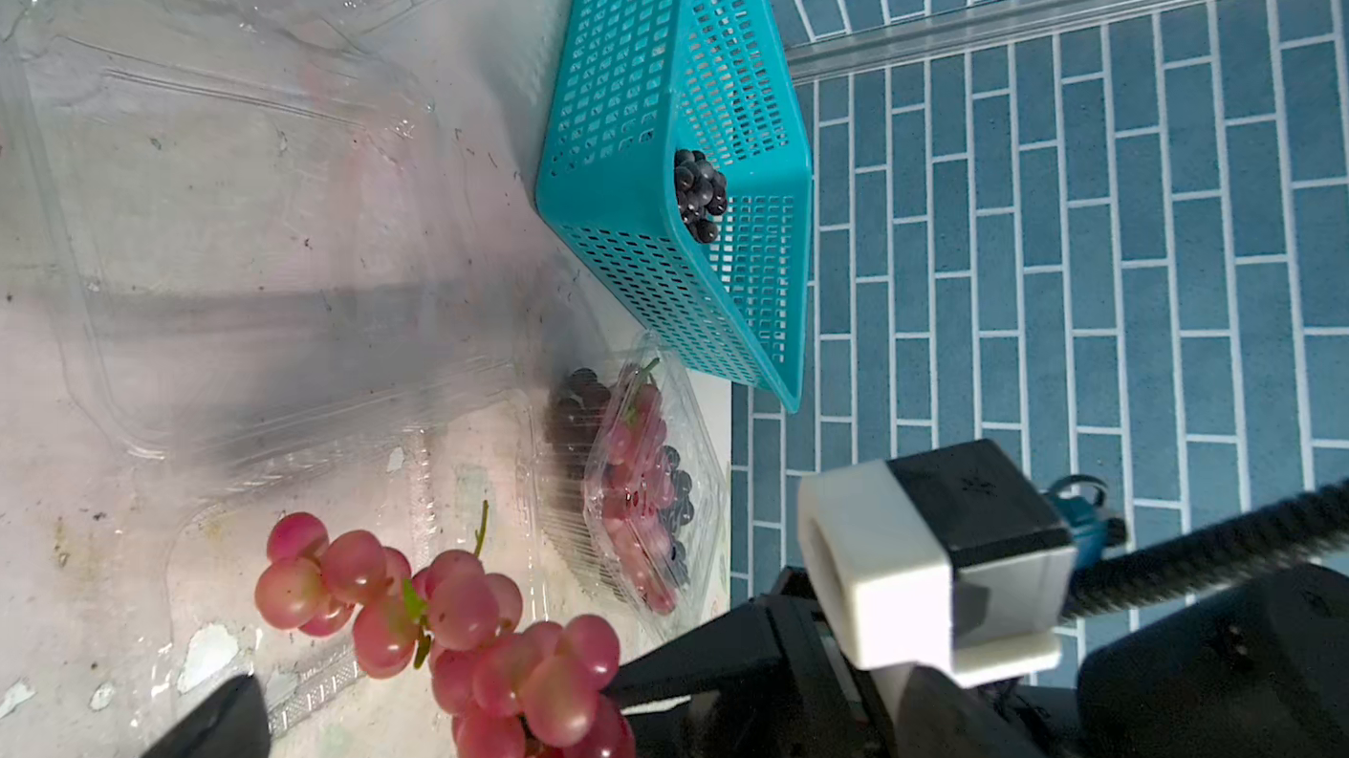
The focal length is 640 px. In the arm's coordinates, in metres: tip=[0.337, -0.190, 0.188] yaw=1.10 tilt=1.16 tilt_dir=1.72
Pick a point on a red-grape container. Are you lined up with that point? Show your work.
Red-grape container: pixel (632, 478)
Spot straight below the gripper: (28, 536)
Offset right in the image ≈ 0.255 m
Offset up in the image ≈ -0.015 m (measured parallel to the ground, though from here the point appears above the landing spot)
Image right, in the arm's axes = (cos(yaw), sin(yaw)) = (cos(1.10), sin(1.10)) = (0.454, 0.891)
Image up, in the arm's axes = (-sin(yaw), cos(yaw)) = (-0.891, 0.454)
Move = offset right × image right + offset up × image up = 0.255 × (0.454, 0.891) + (-0.015) × (-0.891, 0.454) = (0.129, 0.220) m
Target = tip + move = (0.337, -0.190) + (0.129, 0.220) = (0.466, 0.030) m
Distance to move = √(0.129² + 0.220²) = 0.255 m
Lined up (within 0.02 m)? 0.255 ≥ 0.02, so no
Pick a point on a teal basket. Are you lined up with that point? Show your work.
Teal basket: pixel (670, 72)
Spot straight below the gripper: (28, 536)
Offset right in the image ≈ 0.208 m
Offset up in the image ≈ 0.182 m
Image right, in the arm's axes = (cos(yaw), sin(yaw)) = (cos(1.10), sin(1.10)) = (0.454, 0.891)
Image up, in the arm's axes = (-sin(yaw), cos(yaw)) = (-0.891, 0.454)
Move = offset right × image right + offset up × image up = 0.208 × (0.454, 0.891) + 0.182 × (-0.891, 0.454) = (-0.068, 0.268) m
Target = tip + move = (0.337, -0.190) + (-0.068, 0.268) = (0.269, 0.078) m
Distance to move = √((-0.068)² + 0.268²) = 0.276 m
Lined up (within 0.02 m)? 0.276 ≥ 0.02, so no
